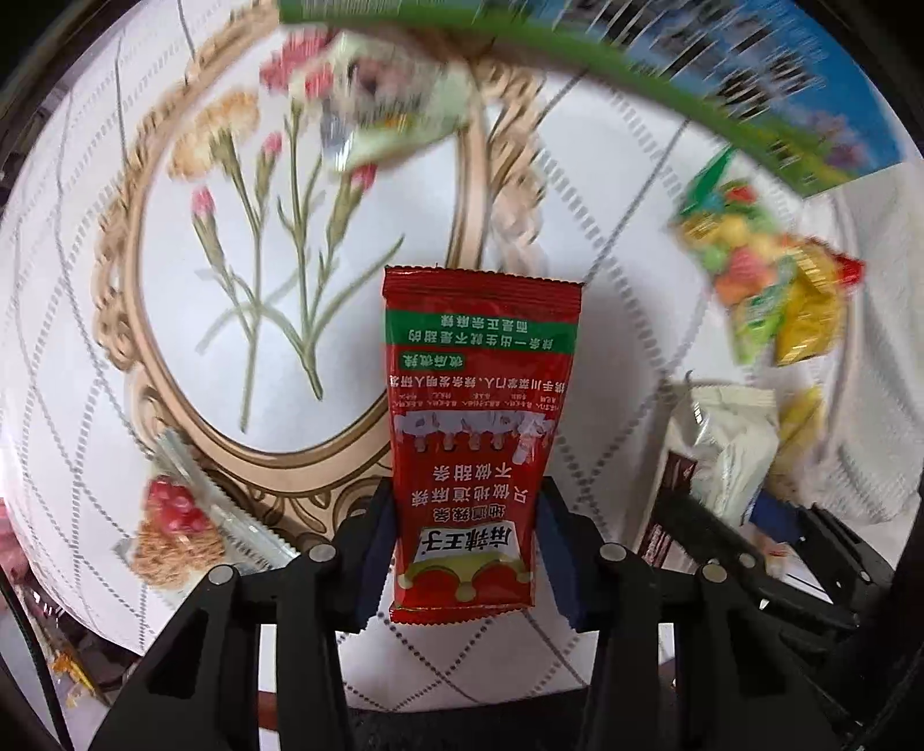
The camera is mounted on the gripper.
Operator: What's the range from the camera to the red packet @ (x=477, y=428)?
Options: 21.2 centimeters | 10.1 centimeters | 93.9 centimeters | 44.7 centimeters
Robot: 10.1 centimeters
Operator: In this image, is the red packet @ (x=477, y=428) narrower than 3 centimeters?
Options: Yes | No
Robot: No
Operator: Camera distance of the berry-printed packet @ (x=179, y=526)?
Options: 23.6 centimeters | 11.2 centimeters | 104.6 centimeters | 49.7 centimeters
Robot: 11.2 centimeters
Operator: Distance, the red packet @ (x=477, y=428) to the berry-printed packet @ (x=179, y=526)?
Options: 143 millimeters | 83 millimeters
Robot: 143 millimeters
